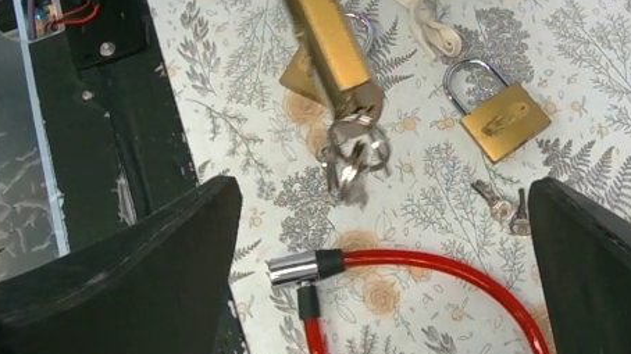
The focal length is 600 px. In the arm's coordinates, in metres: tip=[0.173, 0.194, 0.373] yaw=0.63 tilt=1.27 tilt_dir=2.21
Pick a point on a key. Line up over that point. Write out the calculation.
Key: at (502, 211)
Spot straight below the gripper: (403, 312)
Offset right in the image ~ 0.087 m
Offset up in the image ~ 0.082 m
Image right, in the arm's axes = (cos(yaw), sin(yaw)) = (cos(0.63), sin(0.63)) = (0.808, 0.589)
Image up, in the arm's axes = (-sin(yaw), cos(yaw)) = (-0.589, 0.808)
Move = offset right * image right + offset up * image up = 0.087 * (0.808, 0.589) + 0.082 * (-0.589, 0.808) = (0.022, 0.117) m
Goal = tip + move = (0.173, 0.194) + (0.022, 0.117) = (0.195, 0.311) m
Length of the move = sqrt(0.022**2 + 0.117**2) = 0.119 m
Already lined up (within 0.02 m)? 0.119 >= 0.02, so no
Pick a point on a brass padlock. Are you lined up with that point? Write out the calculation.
Brass padlock: at (506, 121)
Spot straight below the gripper: (403, 312)
Offset right in the image ~ 0.095 m
Offset up in the image ~ 0.161 m
Image right, in the arm's axes = (cos(yaw), sin(yaw)) = (cos(0.63), sin(0.63)) = (0.808, 0.589)
Image up, in the arm's axes = (-sin(yaw), cos(yaw)) = (-0.589, 0.808)
Move = offset right * image right + offset up * image up = 0.095 * (0.808, 0.589) + 0.161 * (-0.589, 0.808) = (-0.018, 0.186) m
Goal = tip + move = (0.173, 0.194) + (-0.018, 0.186) = (0.155, 0.380) m
Length of the move = sqrt((-0.018)**2 + 0.186**2) = 0.187 m
Lined up (within 0.02 m)? 0.187 >= 0.02, so no
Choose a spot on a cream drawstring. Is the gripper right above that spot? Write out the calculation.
Cream drawstring: at (437, 38)
Spot straight below the gripper: (403, 312)
Offset right in the image ~ 0.036 m
Offset up in the image ~ 0.253 m
Image right, in the arm's axes = (cos(yaw), sin(yaw)) = (cos(0.63), sin(0.63)) = (0.808, 0.589)
Image up, in the arm's axes = (-sin(yaw), cos(yaw)) = (-0.589, 0.808)
Move = offset right * image right + offset up * image up = 0.036 * (0.808, 0.589) + 0.253 * (-0.589, 0.808) = (-0.120, 0.226) m
Goal = tip + move = (0.173, 0.194) + (-0.120, 0.226) = (0.053, 0.420) m
Length of the move = sqrt((-0.120)**2 + 0.226**2) = 0.256 m
Lined up (within 0.02 m)? 0.256 >= 0.02, so no
